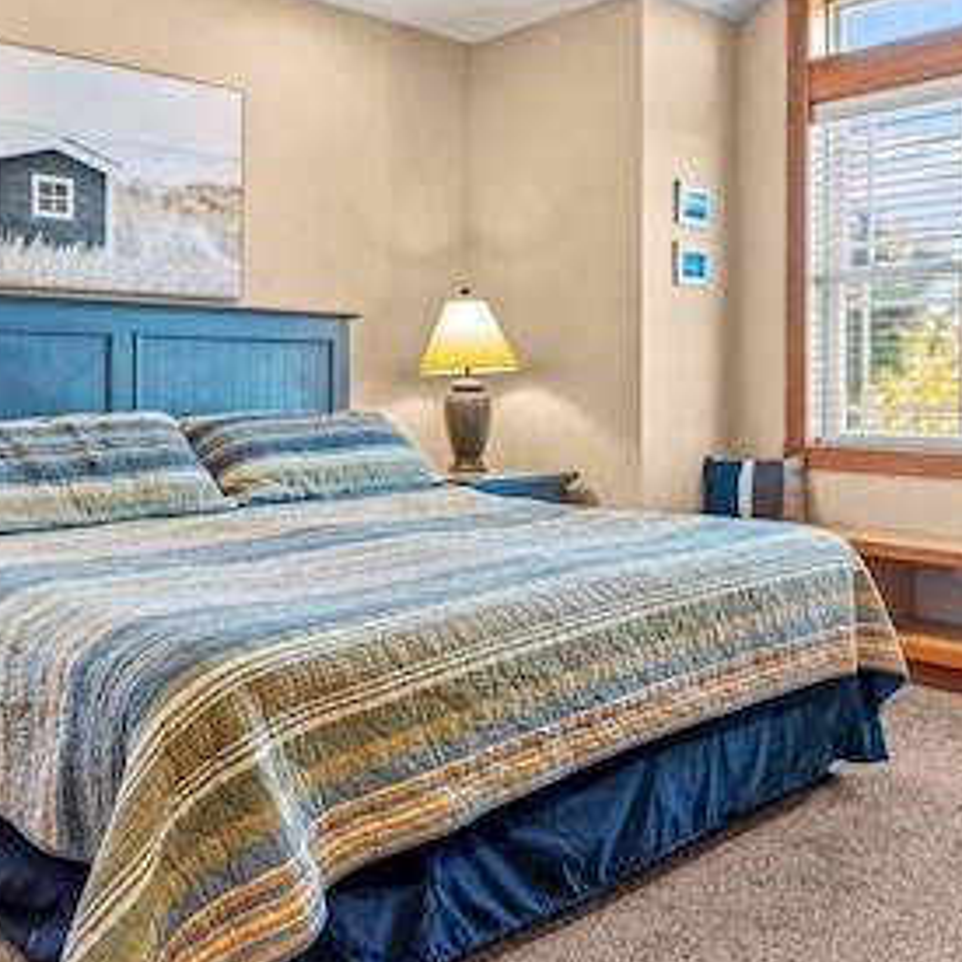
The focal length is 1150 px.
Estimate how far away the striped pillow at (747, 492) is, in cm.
439.5
